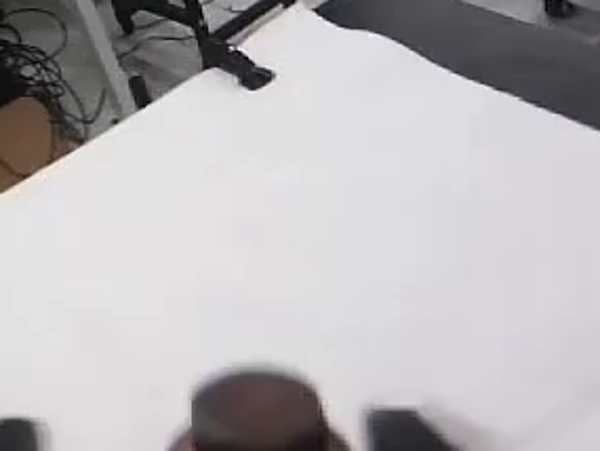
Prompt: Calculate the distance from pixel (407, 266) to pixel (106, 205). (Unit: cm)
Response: 21.9cm

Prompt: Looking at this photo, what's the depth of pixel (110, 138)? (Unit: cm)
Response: 73.9cm

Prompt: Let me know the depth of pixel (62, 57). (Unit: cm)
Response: 238.9cm

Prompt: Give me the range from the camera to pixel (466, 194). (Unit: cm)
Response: 59.7cm

